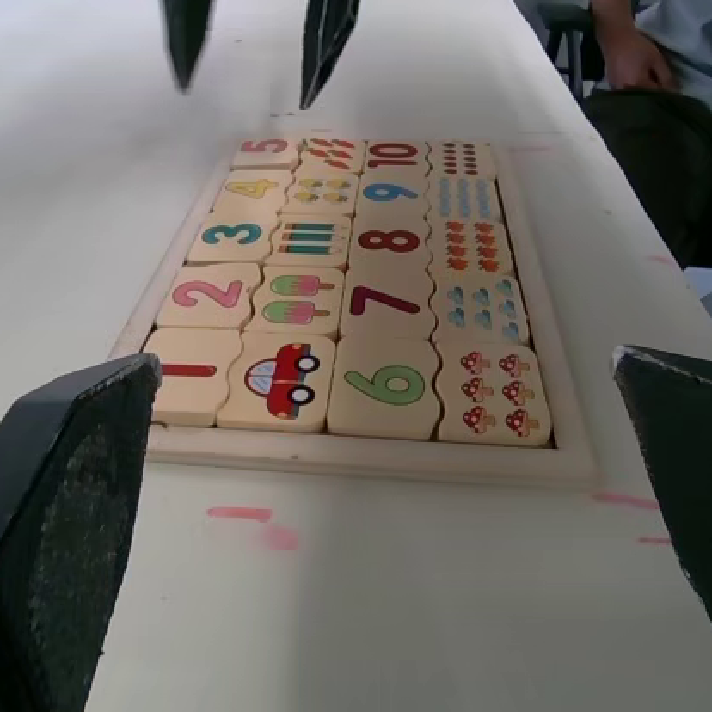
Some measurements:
Along the camera's viewing axis, the number tile near [384, 398] is 7.0 inches out.
Side to side, the width of the number tile near [384, 398] is about 1.0 inches.
Going straight from the number tile near [384, 398] to the puzzle board near [346, 312] covers 1.5 inches.
